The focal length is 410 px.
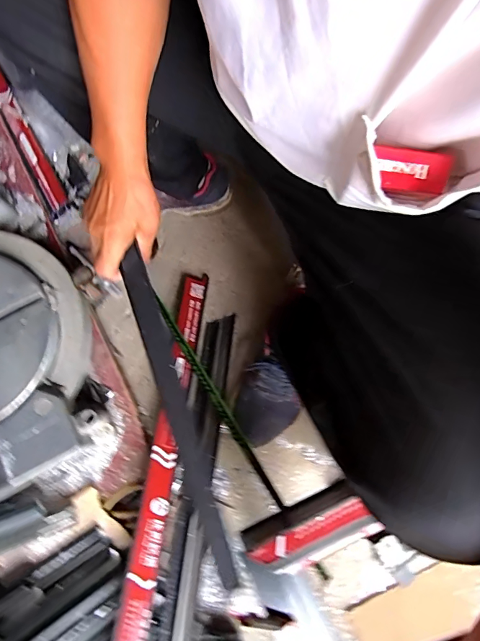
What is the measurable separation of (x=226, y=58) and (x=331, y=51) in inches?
4.12

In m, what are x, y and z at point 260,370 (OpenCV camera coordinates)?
(0.031, 0.079, 0.635)

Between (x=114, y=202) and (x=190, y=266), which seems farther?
(x=190, y=266)

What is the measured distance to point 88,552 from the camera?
597 millimetres

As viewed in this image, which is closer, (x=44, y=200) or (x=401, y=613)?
(x=401, y=613)

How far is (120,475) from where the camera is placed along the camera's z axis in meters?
0.642

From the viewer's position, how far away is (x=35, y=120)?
2.381 feet

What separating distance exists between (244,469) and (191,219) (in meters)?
0.471

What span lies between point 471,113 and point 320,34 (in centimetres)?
8.6

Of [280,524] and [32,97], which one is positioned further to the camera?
[32,97]

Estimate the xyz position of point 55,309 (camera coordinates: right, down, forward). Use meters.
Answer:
(-0.293, -0.017, 0.641)

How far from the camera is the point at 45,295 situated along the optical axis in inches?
25.10

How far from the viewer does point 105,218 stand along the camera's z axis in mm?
466

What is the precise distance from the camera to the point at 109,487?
0.641 meters

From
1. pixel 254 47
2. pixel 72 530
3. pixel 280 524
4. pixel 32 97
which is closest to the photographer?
pixel 254 47

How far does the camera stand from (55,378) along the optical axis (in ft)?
2.060

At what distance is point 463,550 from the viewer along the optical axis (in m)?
0.259

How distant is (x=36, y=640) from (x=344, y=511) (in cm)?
47.0

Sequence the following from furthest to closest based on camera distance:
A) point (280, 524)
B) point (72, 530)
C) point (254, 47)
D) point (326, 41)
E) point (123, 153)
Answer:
point (72, 530)
point (280, 524)
point (123, 153)
point (254, 47)
point (326, 41)

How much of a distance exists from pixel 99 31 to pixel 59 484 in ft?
1.995

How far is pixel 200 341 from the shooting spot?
72.9cm

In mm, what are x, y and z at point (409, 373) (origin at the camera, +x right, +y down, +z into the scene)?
(115, 36, 283)

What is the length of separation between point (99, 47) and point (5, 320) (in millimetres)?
417
